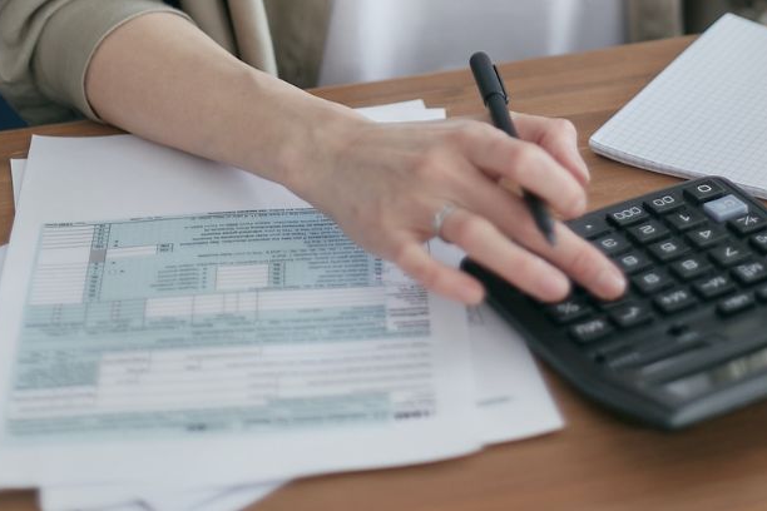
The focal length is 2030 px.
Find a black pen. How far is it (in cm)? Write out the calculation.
Location: (508, 127)
Opposite edges: (478, 51), (550, 242)
Size in pixels = √((550 - 478)² + (242 - 51)²) = 204 px
Actual size ≈ 9.2 cm
Distance from the camera = focal length · actual size / size in pixels = 2030 · 9.2 / 204 = 91.5 cm
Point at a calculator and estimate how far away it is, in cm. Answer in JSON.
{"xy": [707, 308], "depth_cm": 82.4}
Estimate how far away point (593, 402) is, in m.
0.799
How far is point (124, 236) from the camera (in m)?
0.909
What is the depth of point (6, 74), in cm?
108.4
